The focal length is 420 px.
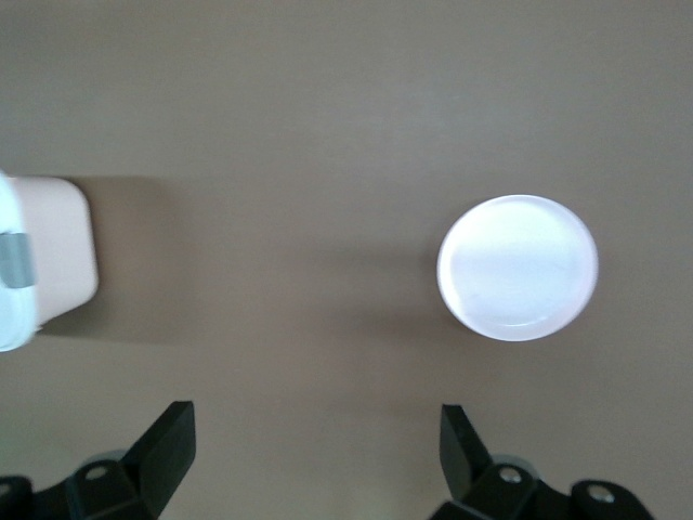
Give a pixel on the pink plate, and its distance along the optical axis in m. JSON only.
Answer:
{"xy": [518, 269], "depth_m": 0.525}

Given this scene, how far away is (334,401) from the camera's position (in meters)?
0.615

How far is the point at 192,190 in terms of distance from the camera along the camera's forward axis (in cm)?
59.2

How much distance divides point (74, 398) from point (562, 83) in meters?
0.868

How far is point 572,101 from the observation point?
1.582 feet

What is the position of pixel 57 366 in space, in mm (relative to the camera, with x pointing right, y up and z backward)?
(-491, -177, -700)

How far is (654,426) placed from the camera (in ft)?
1.753

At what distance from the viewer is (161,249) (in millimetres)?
620

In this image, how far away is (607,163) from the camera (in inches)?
19.19

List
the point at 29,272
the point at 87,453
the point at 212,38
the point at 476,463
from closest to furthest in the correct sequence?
the point at 476,463
the point at 29,272
the point at 212,38
the point at 87,453

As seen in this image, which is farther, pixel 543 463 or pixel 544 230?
pixel 543 463

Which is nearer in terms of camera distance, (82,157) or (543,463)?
(543,463)

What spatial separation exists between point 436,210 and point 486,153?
9.1cm

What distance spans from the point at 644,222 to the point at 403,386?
36.6 centimetres

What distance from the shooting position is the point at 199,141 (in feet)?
1.890

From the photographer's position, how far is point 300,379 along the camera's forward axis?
0.617 metres

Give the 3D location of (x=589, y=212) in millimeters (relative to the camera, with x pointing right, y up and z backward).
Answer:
(289, 59, -501)

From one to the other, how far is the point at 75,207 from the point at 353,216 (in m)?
0.401
